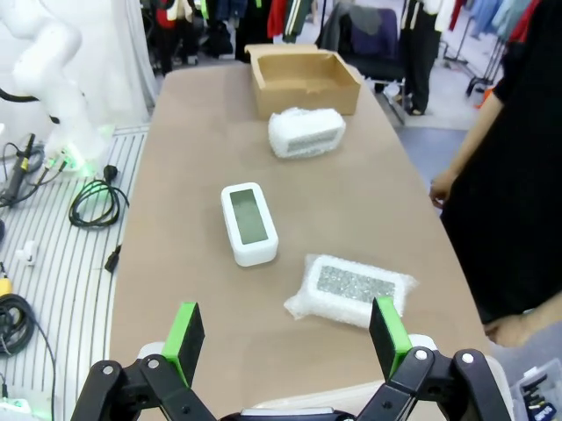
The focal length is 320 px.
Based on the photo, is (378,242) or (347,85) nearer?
(378,242)

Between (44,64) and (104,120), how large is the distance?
4.362 feet

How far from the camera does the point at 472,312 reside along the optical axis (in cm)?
45.8

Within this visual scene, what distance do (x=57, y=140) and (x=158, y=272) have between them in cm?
57.7

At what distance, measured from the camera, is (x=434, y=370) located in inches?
3.46

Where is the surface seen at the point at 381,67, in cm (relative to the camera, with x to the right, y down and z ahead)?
(72.6, -109.5, 208.1)

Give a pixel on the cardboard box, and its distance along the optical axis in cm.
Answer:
(307, 94), 70.3 cm

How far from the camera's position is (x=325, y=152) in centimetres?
67.4

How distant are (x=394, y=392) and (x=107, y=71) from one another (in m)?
1.85

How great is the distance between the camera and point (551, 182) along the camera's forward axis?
38.7 centimetres

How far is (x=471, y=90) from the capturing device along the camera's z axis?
2.64 metres

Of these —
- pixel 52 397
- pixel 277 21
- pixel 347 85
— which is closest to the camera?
pixel 52 397

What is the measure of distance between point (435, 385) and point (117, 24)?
67.30 inches

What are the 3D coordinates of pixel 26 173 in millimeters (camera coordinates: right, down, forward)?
(-794, -140, 763)

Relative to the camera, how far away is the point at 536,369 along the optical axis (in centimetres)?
102.9

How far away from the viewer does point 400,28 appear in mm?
2060

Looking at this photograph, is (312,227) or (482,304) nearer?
(312,227)

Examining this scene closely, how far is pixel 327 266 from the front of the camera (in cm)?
44.7
